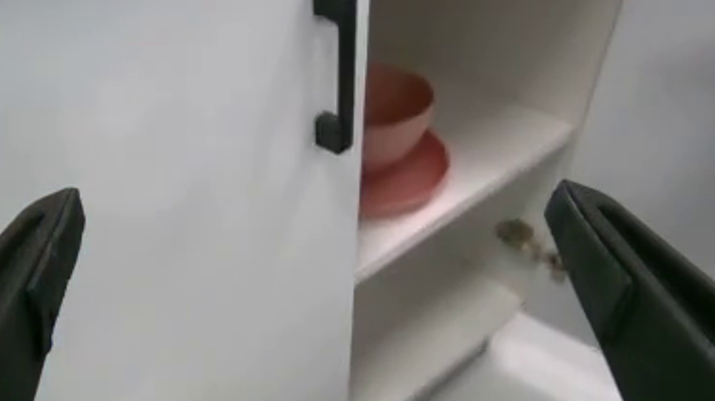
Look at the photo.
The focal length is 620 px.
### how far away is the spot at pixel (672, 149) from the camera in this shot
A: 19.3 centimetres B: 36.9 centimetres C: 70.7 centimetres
C

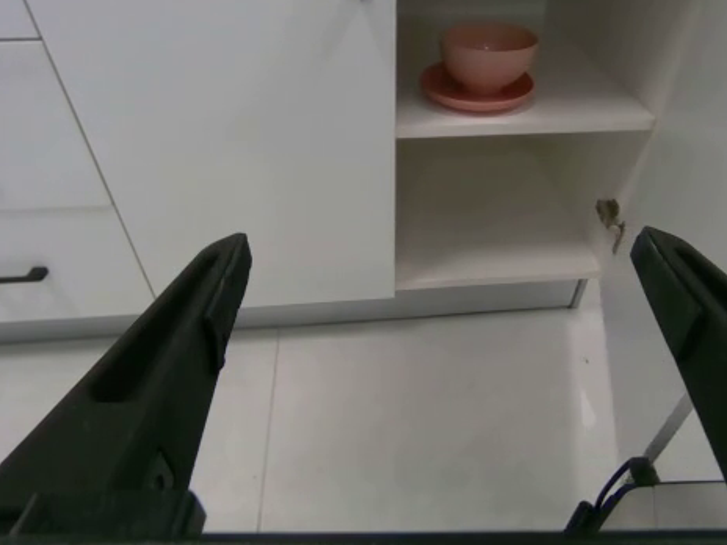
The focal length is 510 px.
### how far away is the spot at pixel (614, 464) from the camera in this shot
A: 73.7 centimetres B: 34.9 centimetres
A

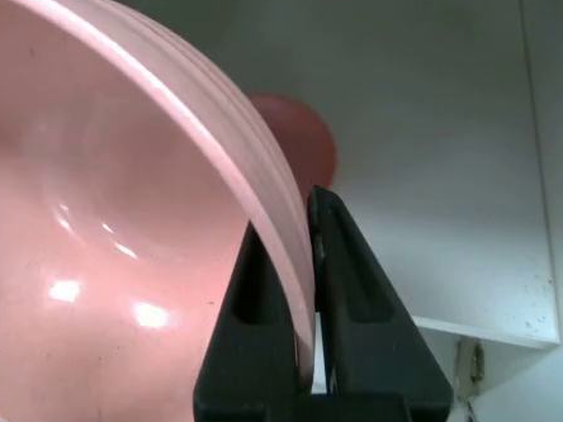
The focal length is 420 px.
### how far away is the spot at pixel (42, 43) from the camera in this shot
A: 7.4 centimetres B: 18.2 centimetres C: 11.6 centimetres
C

